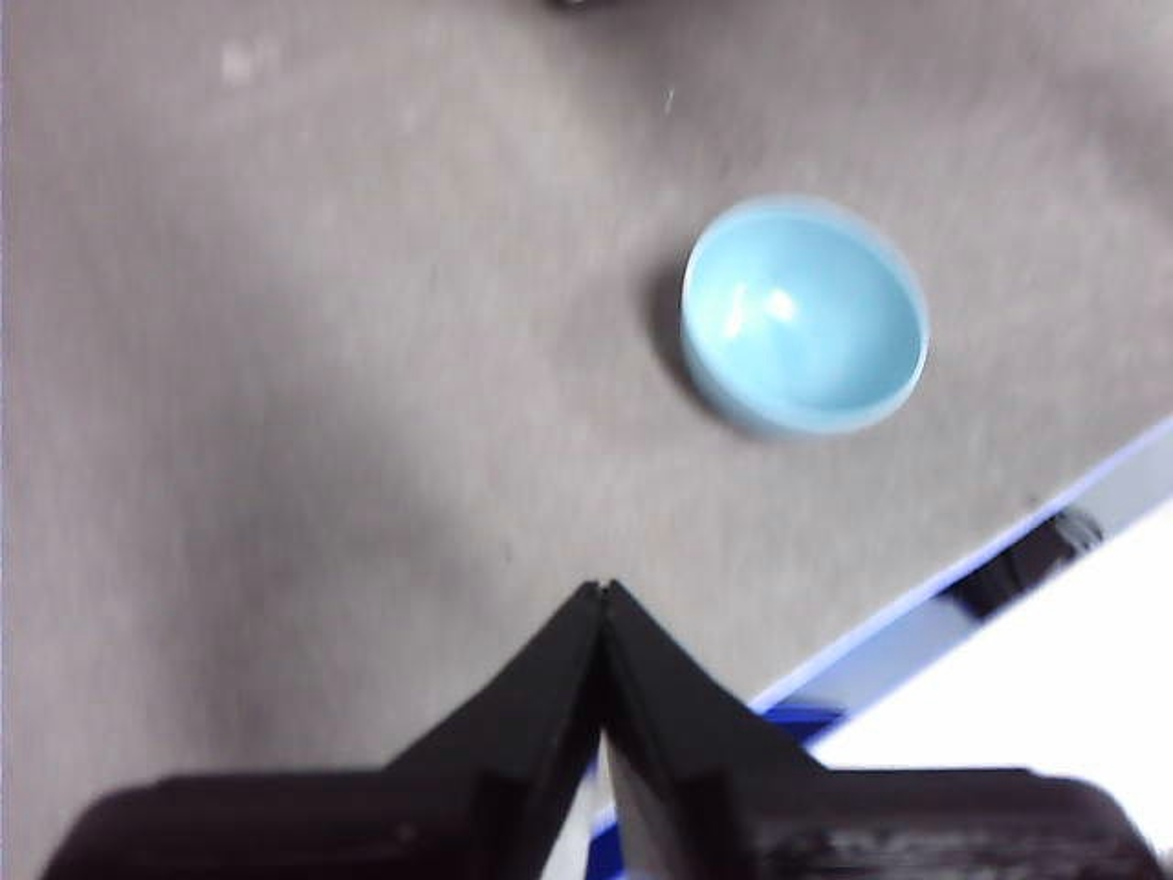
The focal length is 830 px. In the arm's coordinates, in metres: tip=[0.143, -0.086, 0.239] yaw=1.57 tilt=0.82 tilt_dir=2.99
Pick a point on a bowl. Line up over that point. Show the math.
Bowl: at (803, 314)
Spot straight below the gripper: (512, 771)
Offset right in the image ≈ 0.144 m
Offset up in the image ≈ 0.226 m
Image right, in the arm's axes = (cos(yaw), sin(yaw)) = (cos(1.57), sin(1.57)) = (0.001, 1.000)
Image up, in the arm's axes = (-sin(yaw), cos(yaw)) = (-1.000, 0.001)
Move = offset right * image right + offset up * image up = 0.144 * (0.001, 1.000) + 0.226 * (-1.000, 0.001) = (-0.226, 0.144) m
Target = tip + move = (0.143, -0.086) + (-0.226, 0.144) = (-0.083, 0.058) m
Distance to move = sqrt((-0.226)^2 + 0.144^2) = 0.268 m
Lined up already (within 0.02 m)? 0.268 >= 0.02, so no
